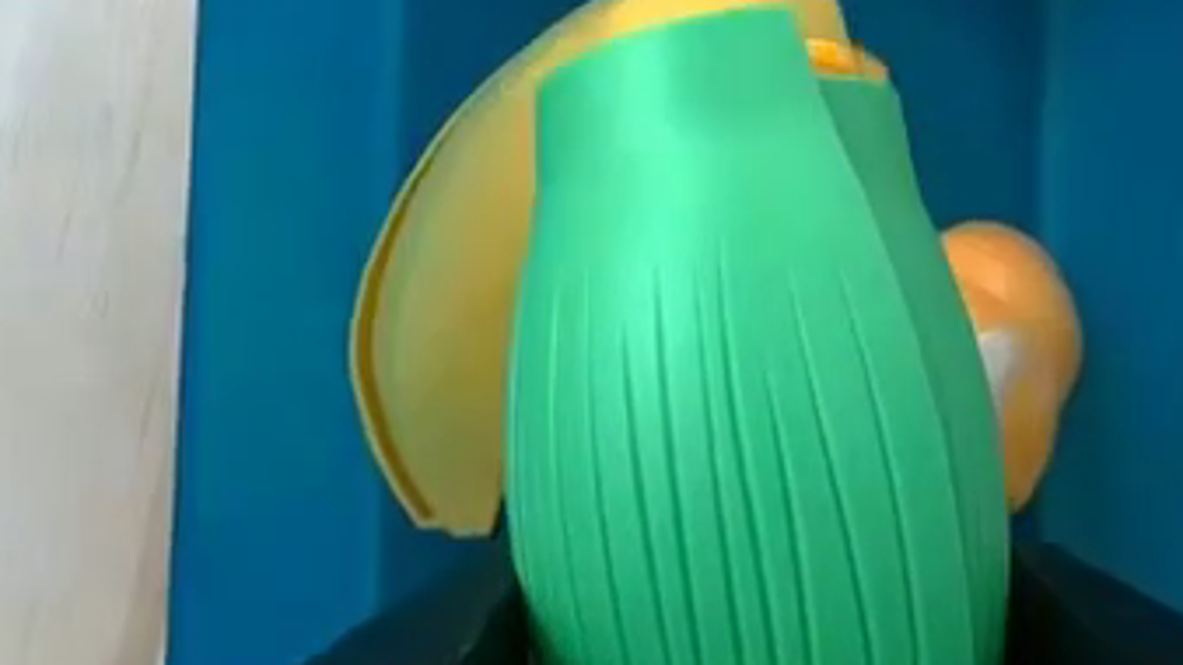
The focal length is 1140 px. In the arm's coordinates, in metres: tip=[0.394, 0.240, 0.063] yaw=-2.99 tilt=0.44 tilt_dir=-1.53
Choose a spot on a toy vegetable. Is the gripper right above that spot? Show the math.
Toy vegetable: at (757, 512)
Going straight down, the gripper lands at: (780, 596)
Error right in the picture ≈ -0.006 m
Error up in the picture ≈ 0.009 m
Picture right, in the arm's axes = (cos(yaw), sin(yaw)) = (cos(-2.99), sin(-2.99)) = (-0.989, -0.151)
Picture up, in the arm's axes = (-sin(yaw), cos(yaw)) = (0.151, -0.989)
Move = error right × picture right + error up × picture up = -0.006 × (-0.989, -0.151) + 0.009 × (0.151, -0.989) = (0.007, -0.008) m
New position = tip + move = (0.394, 0.240) + (0.007, -0.008) = (0.401, 0.232) m
Length of the move = √(0.007² + (-0.008)²) = 0.011 m
Lined up (within 0.02 m)? 0.011 < 0.02, so yes
